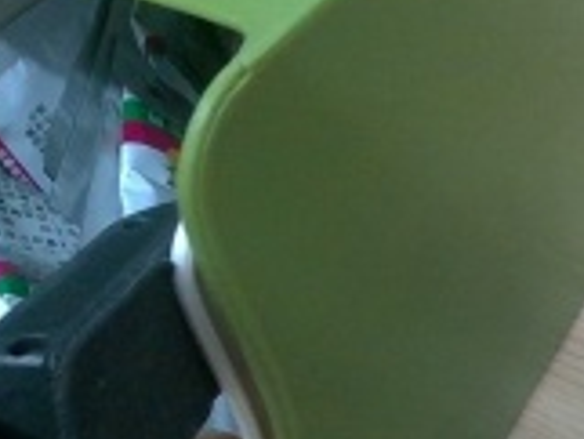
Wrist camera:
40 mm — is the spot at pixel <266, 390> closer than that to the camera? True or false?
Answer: false
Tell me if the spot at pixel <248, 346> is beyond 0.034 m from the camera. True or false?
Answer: true
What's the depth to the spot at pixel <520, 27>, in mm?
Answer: 116 mm
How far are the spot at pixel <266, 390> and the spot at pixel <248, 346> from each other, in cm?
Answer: 0.7 cm
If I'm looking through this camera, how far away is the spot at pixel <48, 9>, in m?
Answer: 0.201 m
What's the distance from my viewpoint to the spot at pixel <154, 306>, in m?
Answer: 0.078 m
